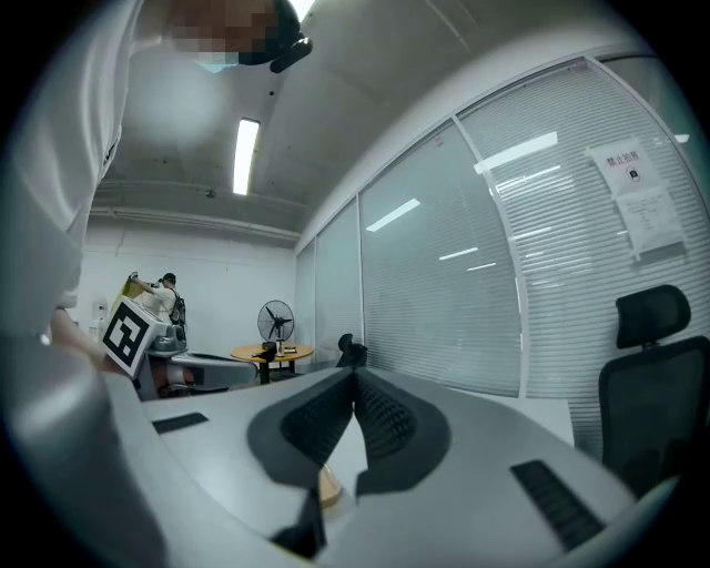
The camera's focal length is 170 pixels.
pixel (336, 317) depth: 183 cm.
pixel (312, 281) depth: 263 cm.
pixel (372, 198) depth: 148 cm.
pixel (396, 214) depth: 120 cm.
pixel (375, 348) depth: 126 cm.
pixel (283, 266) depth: 362 cm.
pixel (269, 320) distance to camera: 297 cm.
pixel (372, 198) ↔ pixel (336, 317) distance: 130 cm.
